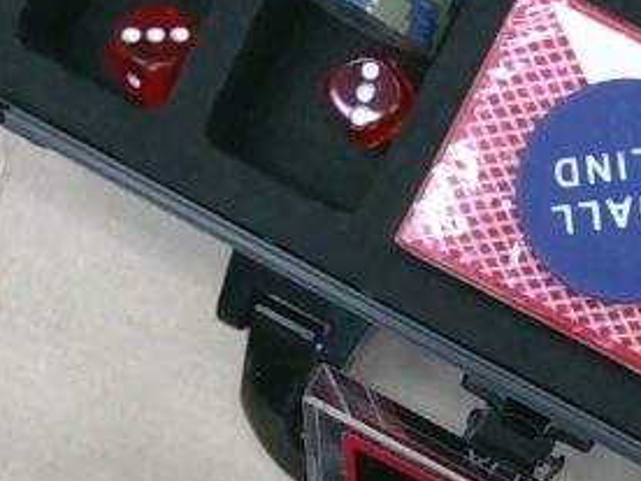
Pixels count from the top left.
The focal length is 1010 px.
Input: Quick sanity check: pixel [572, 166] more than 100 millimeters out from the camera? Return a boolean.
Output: true
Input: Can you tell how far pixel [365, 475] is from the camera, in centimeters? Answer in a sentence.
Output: The estimated depth of pixel [365, 475] from the camera is 13.9 centimeters.
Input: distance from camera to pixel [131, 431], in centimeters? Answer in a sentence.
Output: Pixel [131, 431] sits 30.7 centimeters from the camera.
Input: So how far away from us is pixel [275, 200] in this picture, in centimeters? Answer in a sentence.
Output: From where the picture was taken, pixel [275, 200] is about 24.1 centimeters away.
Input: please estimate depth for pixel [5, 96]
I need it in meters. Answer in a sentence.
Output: From where the picture was taken, pixel [5, 96] is about 0.260 meters away.
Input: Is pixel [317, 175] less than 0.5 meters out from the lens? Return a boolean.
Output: true
